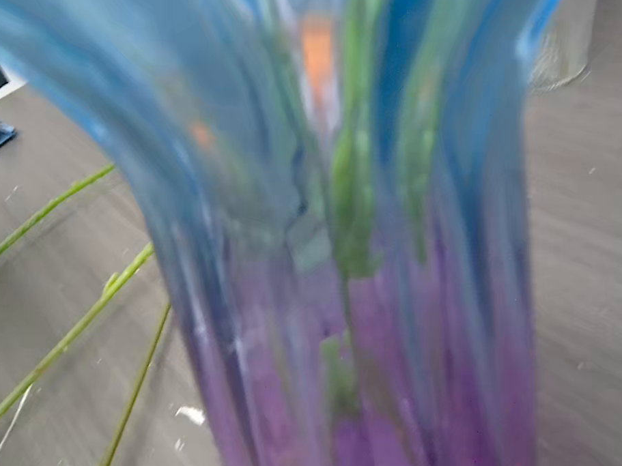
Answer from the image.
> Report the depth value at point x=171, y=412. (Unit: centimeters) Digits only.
22.8
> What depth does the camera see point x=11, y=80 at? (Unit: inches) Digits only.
23.6
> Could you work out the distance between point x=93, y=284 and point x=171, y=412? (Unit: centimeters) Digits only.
11.9
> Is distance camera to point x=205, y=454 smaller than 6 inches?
no
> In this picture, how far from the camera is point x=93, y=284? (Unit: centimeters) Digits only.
30.2
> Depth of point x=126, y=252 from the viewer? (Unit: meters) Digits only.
0.316
